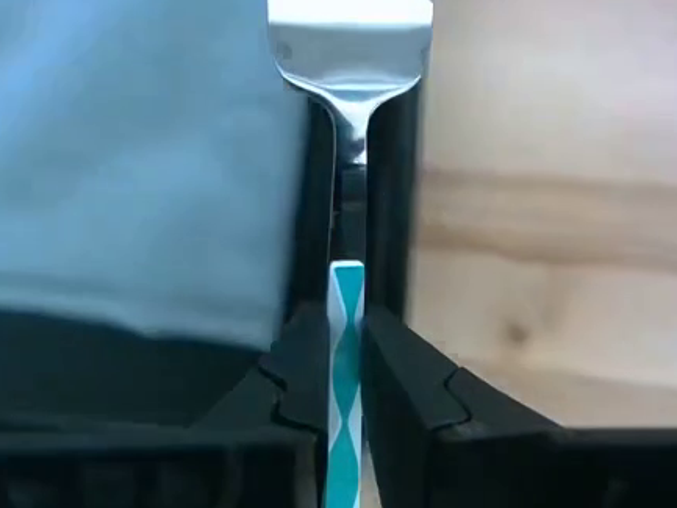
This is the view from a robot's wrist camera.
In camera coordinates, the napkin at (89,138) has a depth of 6 in.
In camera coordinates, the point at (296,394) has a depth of 3 in.
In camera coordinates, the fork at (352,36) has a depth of 4 in.
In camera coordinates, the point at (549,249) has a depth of 6 in.
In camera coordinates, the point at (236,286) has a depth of 6 in.
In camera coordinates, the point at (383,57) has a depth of 4 in.
